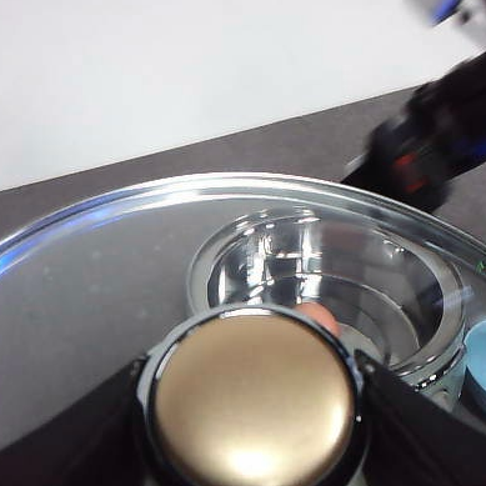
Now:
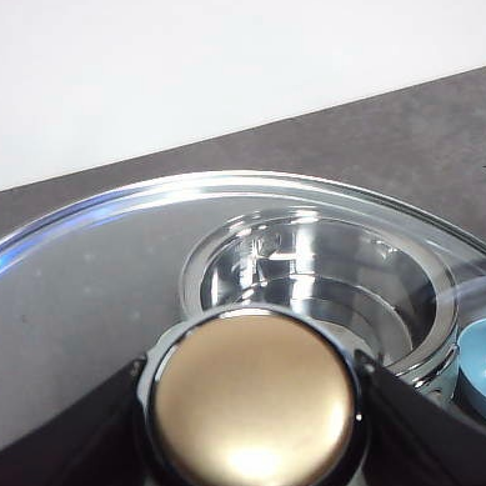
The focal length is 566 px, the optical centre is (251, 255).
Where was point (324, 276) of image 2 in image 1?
[330, 275]
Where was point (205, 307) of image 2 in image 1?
[212, 306]
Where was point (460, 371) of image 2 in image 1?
[467, 371]
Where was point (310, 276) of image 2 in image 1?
[317, 275]
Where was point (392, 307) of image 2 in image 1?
[399, 307]
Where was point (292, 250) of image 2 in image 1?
[299, 249]
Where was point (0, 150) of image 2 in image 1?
[8, 149]
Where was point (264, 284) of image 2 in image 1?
[270, 282]
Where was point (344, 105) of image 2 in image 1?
[351, 104]
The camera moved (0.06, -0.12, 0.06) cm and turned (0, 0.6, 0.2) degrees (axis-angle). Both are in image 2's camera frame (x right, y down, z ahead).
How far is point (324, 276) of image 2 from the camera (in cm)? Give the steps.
Match in image 1: (330, 275)
Lens distortion: small
With the camera's turn undone = (330, 275) rotated by (0, -0.6, -0.2) degrees = (324, 275)
Disparity in y = 275 − 276 = -1 px, too small to triangulate
Estimated depth ≈ 53.3 cm
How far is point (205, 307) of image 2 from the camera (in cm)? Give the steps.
Match in image 1: (212, 306)
Lens distortion: small
With the camera's turn undone = (212, 306) rotated by (0, -0.6, -0.2) degrees = (206, 306)
Disparity in x = 206 − 205 = 1 px, too small to triangulate
Estimated depth ≈ 47.4 cm
